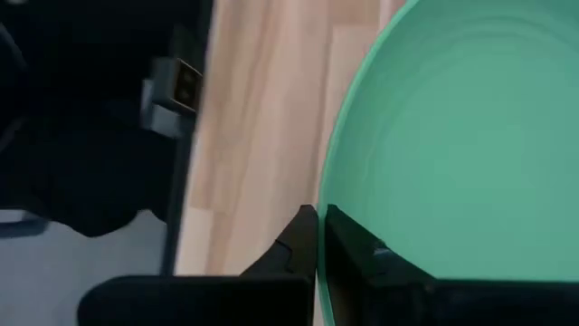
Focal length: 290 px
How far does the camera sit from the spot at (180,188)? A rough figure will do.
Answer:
13 in
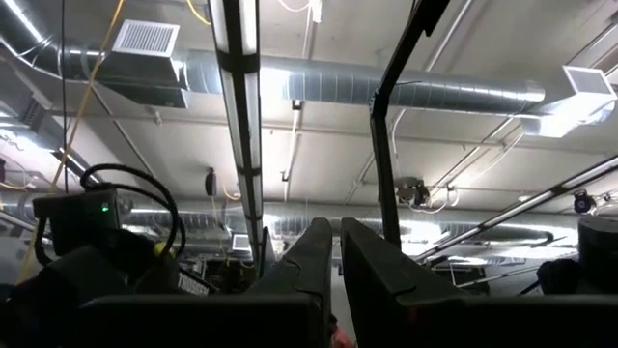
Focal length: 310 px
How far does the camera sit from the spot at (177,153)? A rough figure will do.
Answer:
140 in
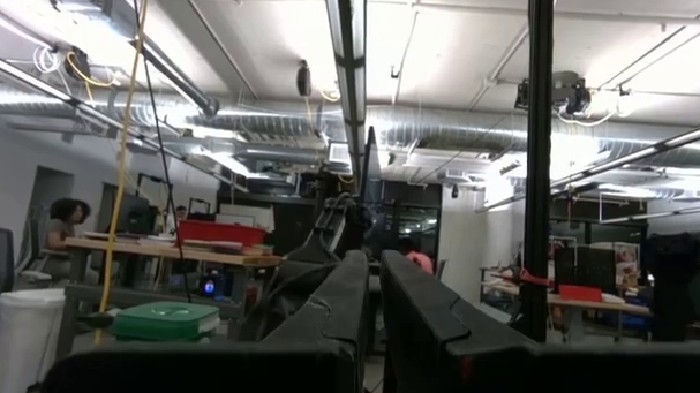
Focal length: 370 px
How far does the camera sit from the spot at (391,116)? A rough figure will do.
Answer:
172 in
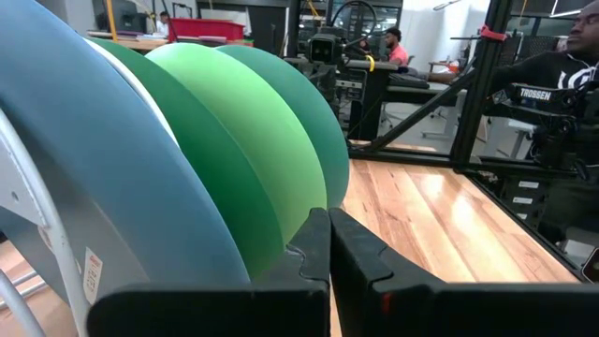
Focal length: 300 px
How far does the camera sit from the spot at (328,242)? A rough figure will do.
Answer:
3 in
